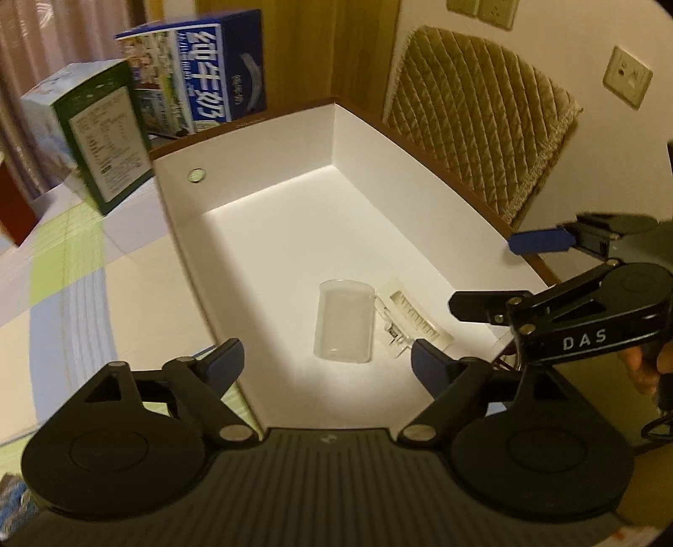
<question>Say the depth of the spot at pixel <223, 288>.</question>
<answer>32.2 centimeters or so.</answer>
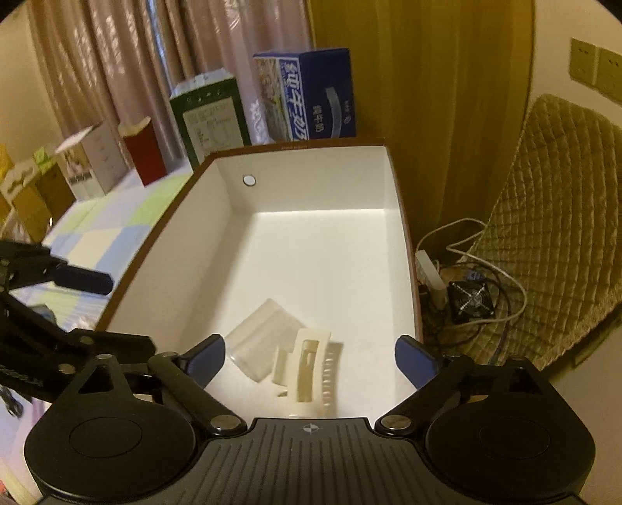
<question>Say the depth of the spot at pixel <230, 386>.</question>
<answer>27.0 centimeters or so.</answer>
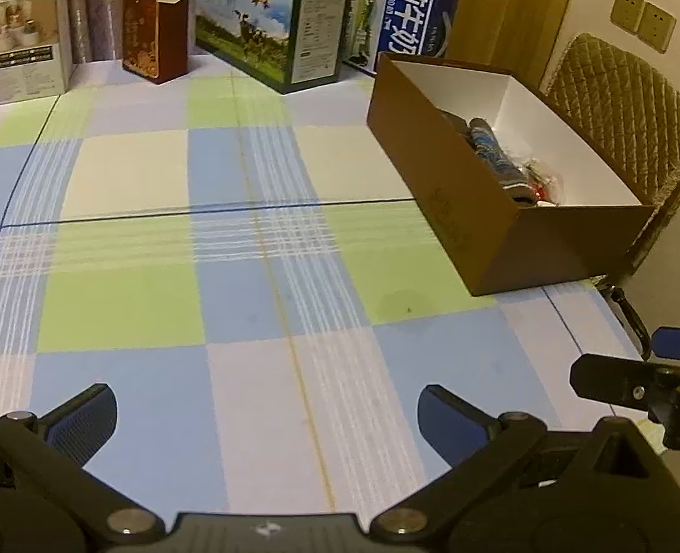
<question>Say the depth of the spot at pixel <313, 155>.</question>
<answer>58.5 centimeters or so.</answer>
